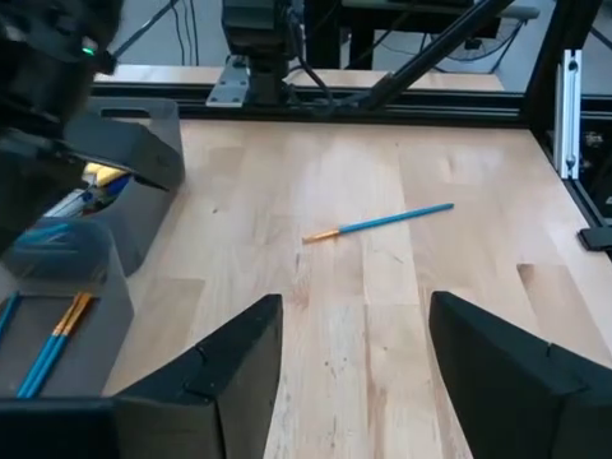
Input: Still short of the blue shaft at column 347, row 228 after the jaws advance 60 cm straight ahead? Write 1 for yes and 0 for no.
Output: 0
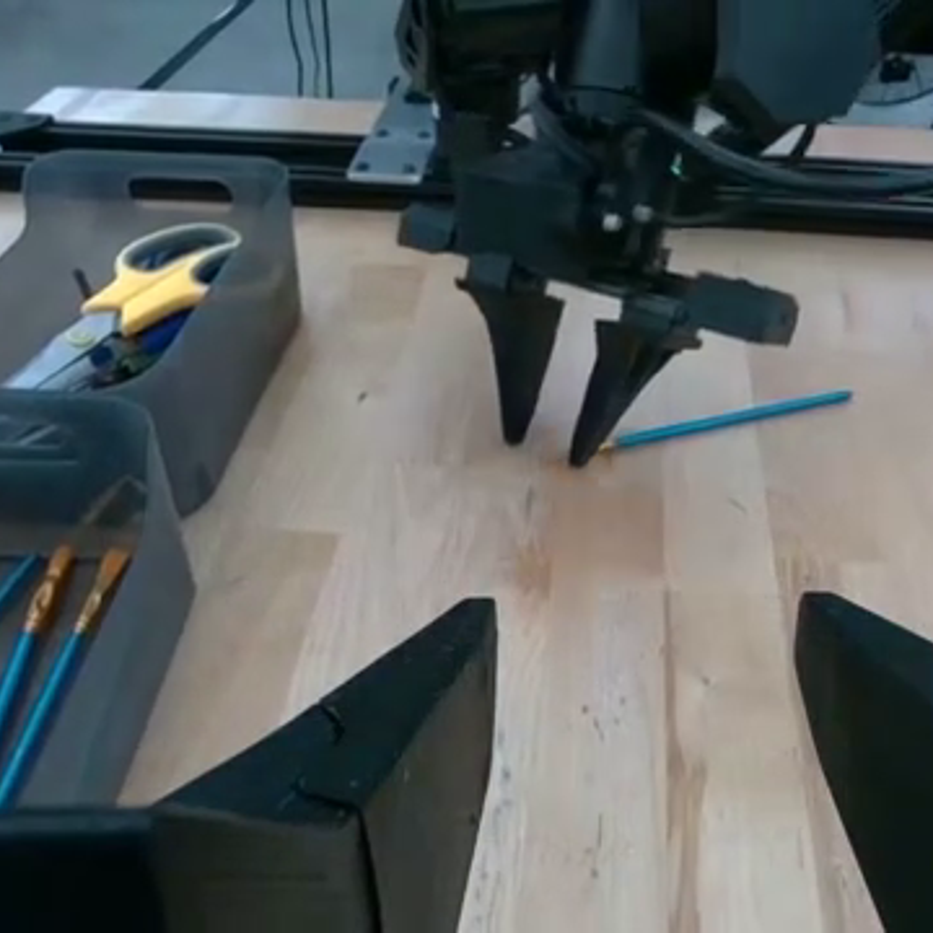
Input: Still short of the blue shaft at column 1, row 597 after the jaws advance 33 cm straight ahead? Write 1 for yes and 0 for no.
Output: 0
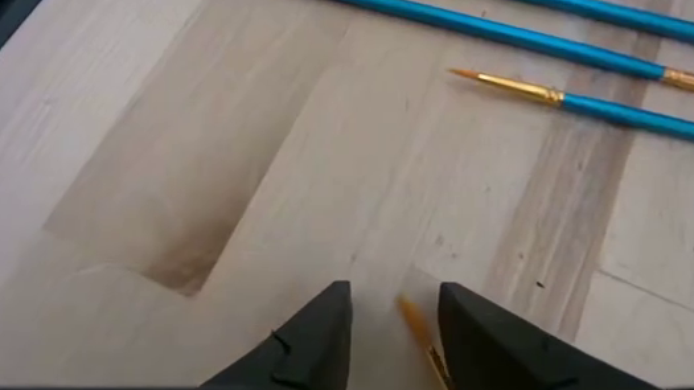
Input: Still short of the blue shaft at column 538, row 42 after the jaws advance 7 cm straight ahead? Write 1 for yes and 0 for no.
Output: 0
